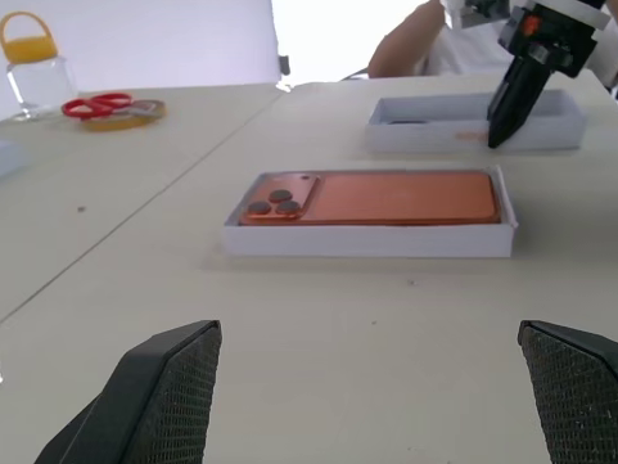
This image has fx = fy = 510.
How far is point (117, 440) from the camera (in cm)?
6.2
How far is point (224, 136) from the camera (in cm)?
54.3
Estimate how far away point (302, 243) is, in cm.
31.2
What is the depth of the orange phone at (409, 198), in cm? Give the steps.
True size ~ 16.0 cm
Opposite edges: (248, 198), (496, 198)
Size in the image = 496 - 248 = 248 px
Depth = focal length * true size / size in the image = 510 * 16.0 / 248 = 32.9 cm
